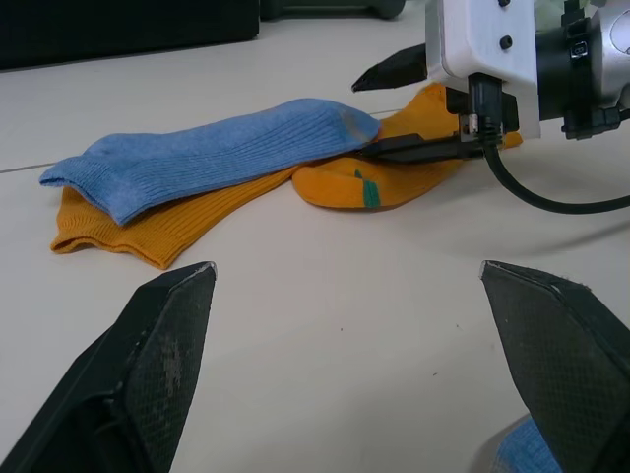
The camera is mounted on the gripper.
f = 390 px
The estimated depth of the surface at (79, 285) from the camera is 19.4 cm.
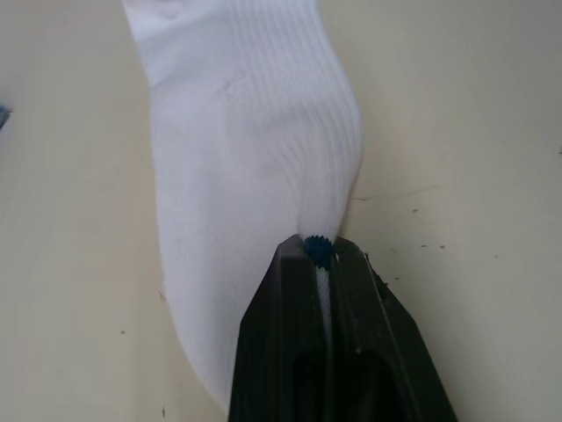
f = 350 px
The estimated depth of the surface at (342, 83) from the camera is 10.7 cm.
